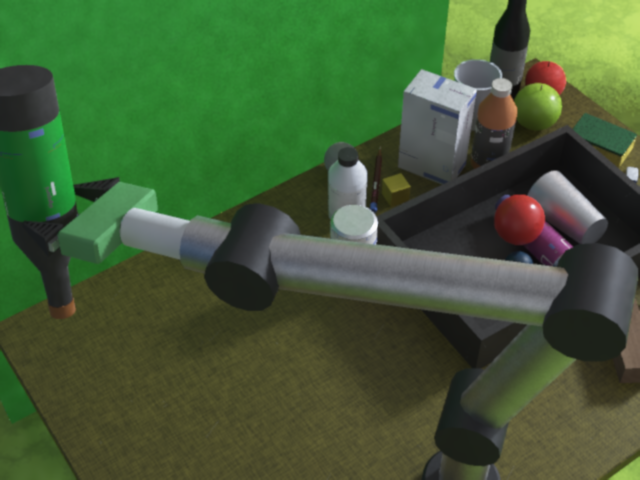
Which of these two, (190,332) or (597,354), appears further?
(190,332)

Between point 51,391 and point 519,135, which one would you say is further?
point 519,135

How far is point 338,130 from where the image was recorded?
2.062 metres

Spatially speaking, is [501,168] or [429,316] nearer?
[429,316]

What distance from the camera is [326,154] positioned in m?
1.613

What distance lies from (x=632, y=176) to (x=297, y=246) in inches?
33.06

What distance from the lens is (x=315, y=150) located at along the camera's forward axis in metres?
2.059

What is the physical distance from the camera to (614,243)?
1538 mm

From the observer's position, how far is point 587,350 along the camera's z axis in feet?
2.998

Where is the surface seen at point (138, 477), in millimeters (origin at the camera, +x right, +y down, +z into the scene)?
(-233, 305, 1285)

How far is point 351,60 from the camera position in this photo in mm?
1945

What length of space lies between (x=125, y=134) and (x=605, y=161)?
2.618 feet

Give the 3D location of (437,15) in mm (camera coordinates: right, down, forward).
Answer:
(237, -452, 2013)

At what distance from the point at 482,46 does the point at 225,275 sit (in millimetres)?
2027

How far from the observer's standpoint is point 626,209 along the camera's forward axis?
1.548 meters

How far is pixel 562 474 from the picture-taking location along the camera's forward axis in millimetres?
1285

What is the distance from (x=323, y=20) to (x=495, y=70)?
0.349 m

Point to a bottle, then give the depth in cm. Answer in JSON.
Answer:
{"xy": [346, 181], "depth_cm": 149.6}
